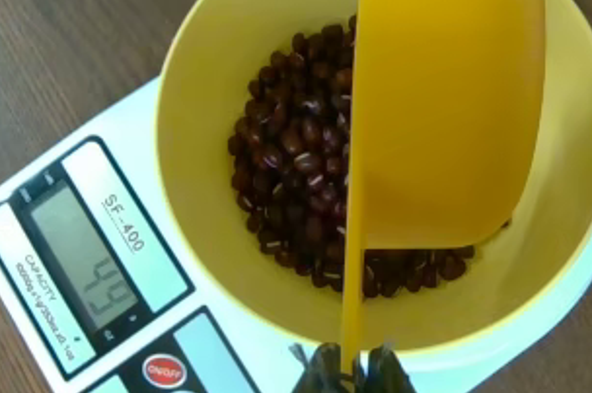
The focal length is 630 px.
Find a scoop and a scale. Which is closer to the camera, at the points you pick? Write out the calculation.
Scoop: at (452, 4), depth ≈ 11.2 cm
Scale: at (170, 372), depth ≈ 21.2 cm
Compare the depths: 11.2 < 21.2
Closer: scoop
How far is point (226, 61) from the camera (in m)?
0.19
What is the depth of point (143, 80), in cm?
25.4
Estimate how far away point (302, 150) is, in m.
0.19
